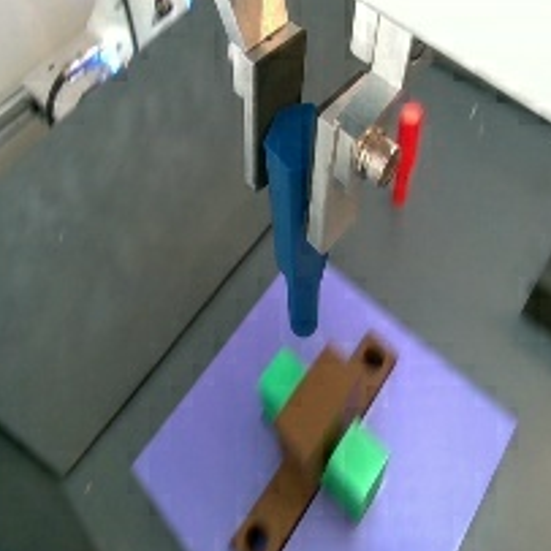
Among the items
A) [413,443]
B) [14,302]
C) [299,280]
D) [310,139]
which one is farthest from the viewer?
[14,302]

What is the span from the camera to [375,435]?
0.353 meters

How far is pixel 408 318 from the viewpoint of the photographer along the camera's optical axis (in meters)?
0.458

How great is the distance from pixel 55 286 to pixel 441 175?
1.499 feet

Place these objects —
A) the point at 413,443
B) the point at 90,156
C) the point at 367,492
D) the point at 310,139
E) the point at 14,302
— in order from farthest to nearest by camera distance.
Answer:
the point at 90,156, the point at 14,302, the point at 413,443, the point at 367,492, the point at 310,139

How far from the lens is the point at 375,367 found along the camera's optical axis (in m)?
0.383

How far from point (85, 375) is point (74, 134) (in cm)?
18.1

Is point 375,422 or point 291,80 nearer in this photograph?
point 291,80

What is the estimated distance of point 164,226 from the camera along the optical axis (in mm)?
462

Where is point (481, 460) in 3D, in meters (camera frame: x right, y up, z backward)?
(0.164, -0.110, -0.336)

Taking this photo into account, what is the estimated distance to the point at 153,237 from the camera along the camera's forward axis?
456mm

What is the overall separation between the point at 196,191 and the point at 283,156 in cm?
35.4

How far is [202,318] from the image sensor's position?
48.5 cm

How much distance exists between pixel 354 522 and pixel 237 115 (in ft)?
1.159

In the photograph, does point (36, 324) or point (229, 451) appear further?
point (36, 324)

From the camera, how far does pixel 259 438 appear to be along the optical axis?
36.1cm

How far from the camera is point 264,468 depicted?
0.350 meters

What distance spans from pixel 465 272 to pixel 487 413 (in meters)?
0.157

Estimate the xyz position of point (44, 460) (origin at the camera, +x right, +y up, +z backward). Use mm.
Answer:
(-223, -134, -405)

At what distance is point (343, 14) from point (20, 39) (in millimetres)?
612

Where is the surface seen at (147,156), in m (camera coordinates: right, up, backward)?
(-0.136, 0.096, -0.453)

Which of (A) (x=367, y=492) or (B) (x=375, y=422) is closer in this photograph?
(A) (x=367, y=492)

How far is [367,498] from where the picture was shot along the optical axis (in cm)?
29.5
